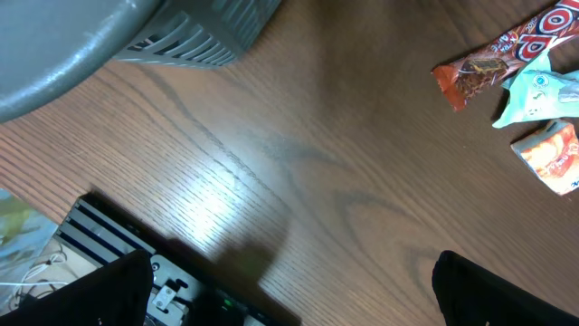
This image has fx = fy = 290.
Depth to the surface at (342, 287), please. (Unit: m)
0.361 m
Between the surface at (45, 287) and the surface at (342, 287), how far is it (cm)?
36.9 cm
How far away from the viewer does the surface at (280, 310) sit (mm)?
367 mm
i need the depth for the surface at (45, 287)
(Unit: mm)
362 mm
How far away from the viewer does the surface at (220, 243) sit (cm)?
35.3 cm
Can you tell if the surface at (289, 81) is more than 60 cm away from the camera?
No
